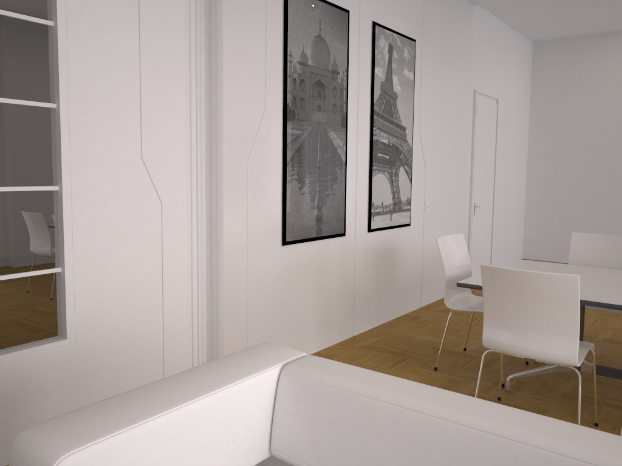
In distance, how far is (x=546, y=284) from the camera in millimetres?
2609

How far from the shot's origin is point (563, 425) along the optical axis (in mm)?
1160

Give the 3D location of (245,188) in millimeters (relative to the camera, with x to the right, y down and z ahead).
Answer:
(-418, -214, 3447)

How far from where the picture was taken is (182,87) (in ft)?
10.5

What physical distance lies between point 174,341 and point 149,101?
1427 mm

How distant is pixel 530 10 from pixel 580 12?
690 mm

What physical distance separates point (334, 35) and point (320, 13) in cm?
22

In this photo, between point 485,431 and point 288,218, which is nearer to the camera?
point 485,431

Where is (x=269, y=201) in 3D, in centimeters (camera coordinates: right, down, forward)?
(-28, -14, 363)

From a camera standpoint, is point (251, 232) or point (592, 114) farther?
point (592, 114)

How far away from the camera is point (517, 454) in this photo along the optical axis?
1.11 metres

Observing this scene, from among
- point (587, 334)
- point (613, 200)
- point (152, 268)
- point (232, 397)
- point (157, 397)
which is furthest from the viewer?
point (613, 200)

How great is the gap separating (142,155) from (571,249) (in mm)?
3414

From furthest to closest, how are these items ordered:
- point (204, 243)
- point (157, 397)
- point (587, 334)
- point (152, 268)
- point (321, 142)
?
point (587, 334)
point (321, 142)
point (204, 243)
point (152, 268)
point (157, 397)

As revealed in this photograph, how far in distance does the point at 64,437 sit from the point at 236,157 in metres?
2.42

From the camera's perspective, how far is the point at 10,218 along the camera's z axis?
2518 mm

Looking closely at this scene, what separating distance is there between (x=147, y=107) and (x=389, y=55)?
8.13 feet

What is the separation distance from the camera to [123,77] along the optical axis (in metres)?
2.89

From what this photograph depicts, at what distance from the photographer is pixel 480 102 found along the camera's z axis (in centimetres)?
695

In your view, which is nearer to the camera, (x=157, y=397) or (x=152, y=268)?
(x=157, y=397)

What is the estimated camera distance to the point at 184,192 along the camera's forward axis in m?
3.26

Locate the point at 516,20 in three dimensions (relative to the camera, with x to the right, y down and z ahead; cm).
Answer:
(282, -277, 742)

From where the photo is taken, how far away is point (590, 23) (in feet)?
24.6
